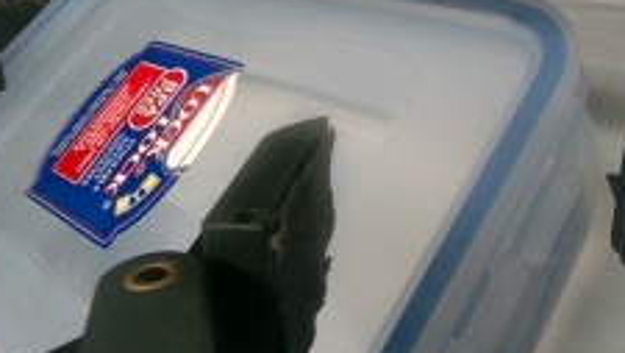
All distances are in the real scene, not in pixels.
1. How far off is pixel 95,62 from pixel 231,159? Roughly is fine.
0.08 metres.
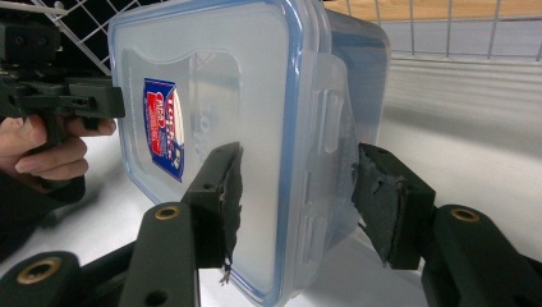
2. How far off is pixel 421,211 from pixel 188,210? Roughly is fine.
0.06 metres.
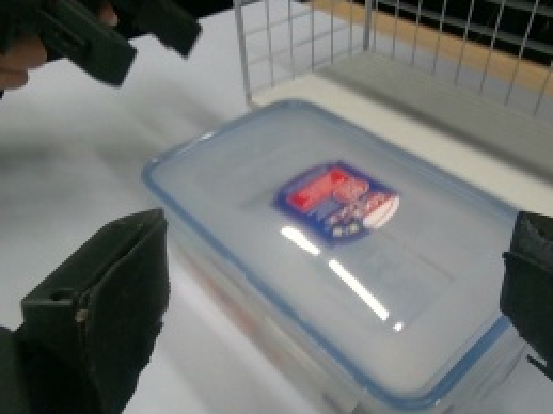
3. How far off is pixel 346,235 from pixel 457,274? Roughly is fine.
0.05 metres.
